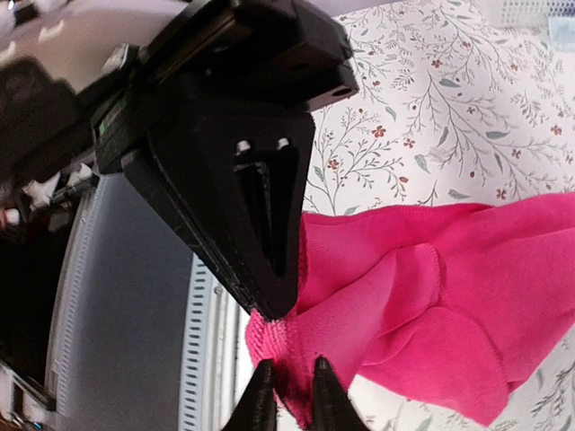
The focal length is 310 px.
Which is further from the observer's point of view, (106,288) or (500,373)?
(106,288)

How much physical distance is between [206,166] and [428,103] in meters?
0.39

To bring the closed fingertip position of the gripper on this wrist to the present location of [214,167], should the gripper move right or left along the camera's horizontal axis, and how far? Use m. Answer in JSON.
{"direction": "left", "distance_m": 0.022}

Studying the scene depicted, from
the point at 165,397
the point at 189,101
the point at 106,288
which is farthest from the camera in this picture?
the point at 106,288

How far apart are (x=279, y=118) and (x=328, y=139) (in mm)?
326

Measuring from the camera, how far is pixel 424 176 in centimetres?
33.6

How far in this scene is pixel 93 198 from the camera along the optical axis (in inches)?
25.24

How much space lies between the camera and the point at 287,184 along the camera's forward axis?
4.58 inches

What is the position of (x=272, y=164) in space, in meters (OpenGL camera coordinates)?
(-0.007, 0.019, -0.120)

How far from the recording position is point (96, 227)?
58.0 centimetres

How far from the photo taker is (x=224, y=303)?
371mm

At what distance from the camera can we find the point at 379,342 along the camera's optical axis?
26.2 cm

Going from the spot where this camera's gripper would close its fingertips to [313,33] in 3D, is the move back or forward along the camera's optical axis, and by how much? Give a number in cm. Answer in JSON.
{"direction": "back", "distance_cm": 1.7}

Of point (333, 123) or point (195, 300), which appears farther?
point (333, 123)

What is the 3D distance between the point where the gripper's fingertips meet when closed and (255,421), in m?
0.04

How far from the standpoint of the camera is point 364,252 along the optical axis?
27.7cm

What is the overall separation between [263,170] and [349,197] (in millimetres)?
258

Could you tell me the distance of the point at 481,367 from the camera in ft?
0.72

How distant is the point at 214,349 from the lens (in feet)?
1.15

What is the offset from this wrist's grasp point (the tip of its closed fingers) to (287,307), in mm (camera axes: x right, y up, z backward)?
(-2, 17, -19)

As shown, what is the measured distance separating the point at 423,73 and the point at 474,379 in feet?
1.34

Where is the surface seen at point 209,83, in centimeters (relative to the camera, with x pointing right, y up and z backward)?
(-2.3, 3.7, -8.1)

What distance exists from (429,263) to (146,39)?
29.1 centimetres

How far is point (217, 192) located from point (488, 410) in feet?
0.95

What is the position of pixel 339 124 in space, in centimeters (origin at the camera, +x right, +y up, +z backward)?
(7.1, 12.7, -42.1)

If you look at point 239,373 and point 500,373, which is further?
point 239,373

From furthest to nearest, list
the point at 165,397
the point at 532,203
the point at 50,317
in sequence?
the point at 50,317 → the point at 165,397 → the point at 532,203
